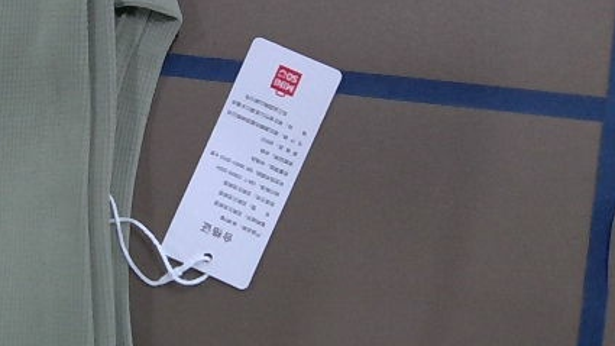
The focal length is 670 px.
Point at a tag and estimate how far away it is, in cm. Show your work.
Location: (281, 96)
Edges: (207, 142), (294, 182)
Span in the image = sqrt((294 - 207)^2 + (182 - 142)^2) = 96 px
Physical span: about 4.0 cm
Distance from the camera = focal length * physical span / span in the image = 670 * 4.0 / 96 = 27.9 cm
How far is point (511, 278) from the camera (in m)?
0.27
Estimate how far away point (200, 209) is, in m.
0.28
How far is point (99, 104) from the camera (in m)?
0.28
